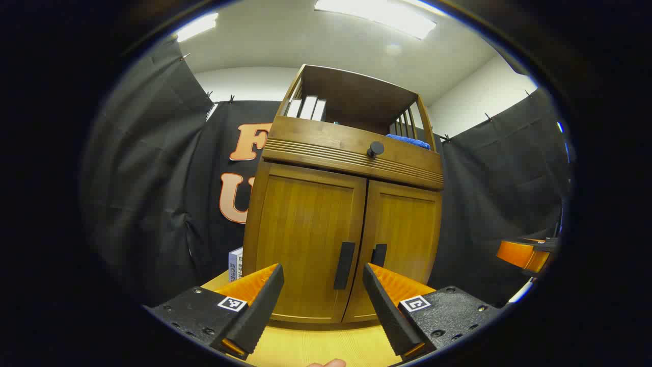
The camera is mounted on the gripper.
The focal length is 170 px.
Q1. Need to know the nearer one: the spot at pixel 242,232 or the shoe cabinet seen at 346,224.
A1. the shoe cabinet seen at 346,224

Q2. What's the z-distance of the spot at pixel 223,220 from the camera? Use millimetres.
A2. approximately 817mm

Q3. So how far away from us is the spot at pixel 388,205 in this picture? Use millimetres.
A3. approximately 404mm

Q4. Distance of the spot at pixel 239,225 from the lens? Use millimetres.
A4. approximately 830mm

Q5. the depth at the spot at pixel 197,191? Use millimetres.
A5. approximately 754mm

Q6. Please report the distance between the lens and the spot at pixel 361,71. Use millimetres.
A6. approximately 1853mm

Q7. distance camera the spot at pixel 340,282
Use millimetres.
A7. approximately 305mm

